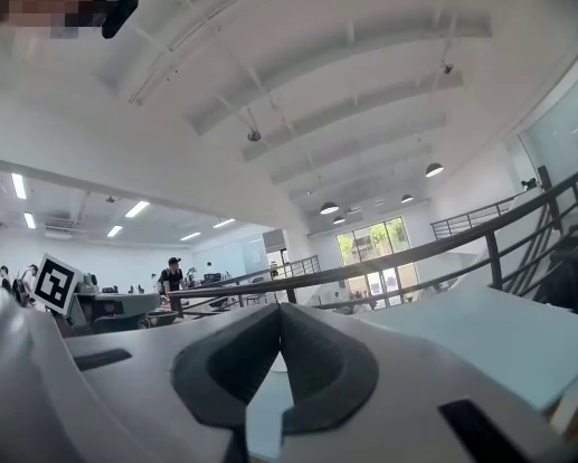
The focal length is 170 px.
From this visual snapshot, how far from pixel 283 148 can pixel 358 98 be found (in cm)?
199.9

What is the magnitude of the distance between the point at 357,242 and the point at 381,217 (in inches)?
54.88

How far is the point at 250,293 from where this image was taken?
126.7 cm

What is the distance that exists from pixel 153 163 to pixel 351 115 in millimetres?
3541

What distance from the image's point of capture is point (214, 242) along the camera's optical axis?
19.404ft

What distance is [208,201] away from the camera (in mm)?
2525

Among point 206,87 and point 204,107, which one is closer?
point 206,87

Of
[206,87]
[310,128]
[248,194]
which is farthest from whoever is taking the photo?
[248,194]

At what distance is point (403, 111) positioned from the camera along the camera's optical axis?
303.5cm

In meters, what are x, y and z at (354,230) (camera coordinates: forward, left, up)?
(6.418, -2.591, 0.006)

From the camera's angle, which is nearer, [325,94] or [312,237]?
[325,94]

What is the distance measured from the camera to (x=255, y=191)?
3992 millimetres

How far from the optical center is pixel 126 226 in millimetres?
4386

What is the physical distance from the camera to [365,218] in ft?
20.702

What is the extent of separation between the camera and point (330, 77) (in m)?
2.127

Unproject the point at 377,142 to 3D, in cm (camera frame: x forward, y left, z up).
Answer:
(395.1, -242.5, 237.6)

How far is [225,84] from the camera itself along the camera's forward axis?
1.835m

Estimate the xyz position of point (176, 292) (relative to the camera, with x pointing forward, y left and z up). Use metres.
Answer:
(1.592, 1.231, -0.689)

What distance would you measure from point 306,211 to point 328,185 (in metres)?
1.522

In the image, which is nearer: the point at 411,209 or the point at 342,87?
the point at 342,87

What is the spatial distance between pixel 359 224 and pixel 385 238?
1.173 meters

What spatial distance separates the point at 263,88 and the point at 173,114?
147.6 cm

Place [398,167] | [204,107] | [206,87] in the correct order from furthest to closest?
1. [398,167]
2. [204,107]
3. [206,87]
